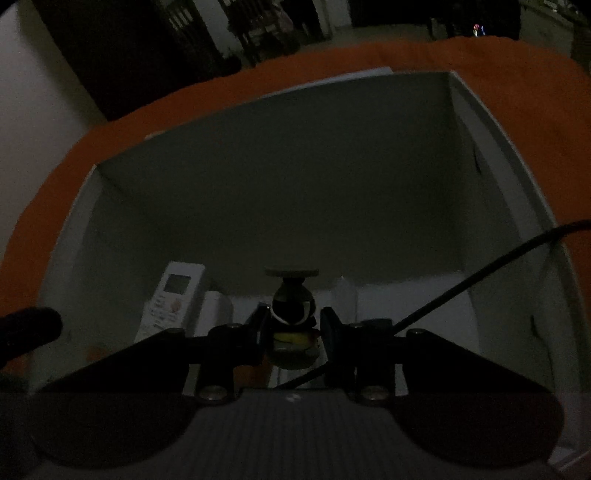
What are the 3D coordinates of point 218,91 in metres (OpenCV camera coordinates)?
(-0.204, -0.419, 0.607)

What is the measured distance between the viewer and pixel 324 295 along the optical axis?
0.795 feet

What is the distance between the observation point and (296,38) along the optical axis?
2.04 m

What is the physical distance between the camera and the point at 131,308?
0.846 ft

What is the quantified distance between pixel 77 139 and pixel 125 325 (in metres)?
1.40

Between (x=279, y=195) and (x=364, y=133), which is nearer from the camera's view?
(x=364, y=133)

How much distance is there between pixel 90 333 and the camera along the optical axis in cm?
19.5

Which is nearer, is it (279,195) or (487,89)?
(279,195)

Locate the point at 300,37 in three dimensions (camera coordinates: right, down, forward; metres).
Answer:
(0.033, -2.103, 2.086)

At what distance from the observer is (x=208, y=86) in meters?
0.66

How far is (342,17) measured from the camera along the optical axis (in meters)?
2.16

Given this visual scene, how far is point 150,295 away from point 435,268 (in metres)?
0.30

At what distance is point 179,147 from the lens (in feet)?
0.67

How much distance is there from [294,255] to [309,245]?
1.7 cm

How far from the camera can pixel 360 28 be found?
6.992ft

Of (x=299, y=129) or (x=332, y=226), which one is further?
(x=332, y=226)

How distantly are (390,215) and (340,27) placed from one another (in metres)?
3.19
